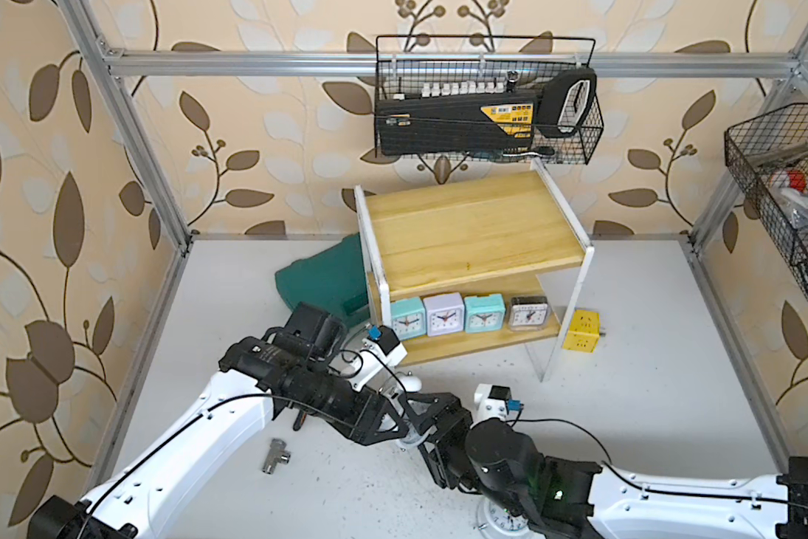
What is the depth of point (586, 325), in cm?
100.8
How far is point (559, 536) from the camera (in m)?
0.58
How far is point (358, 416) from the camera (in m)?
0.67
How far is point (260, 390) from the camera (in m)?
0.54
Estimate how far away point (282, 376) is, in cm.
56.3
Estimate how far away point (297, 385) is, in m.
0.59
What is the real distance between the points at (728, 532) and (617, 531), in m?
0.11
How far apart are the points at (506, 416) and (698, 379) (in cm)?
48.4
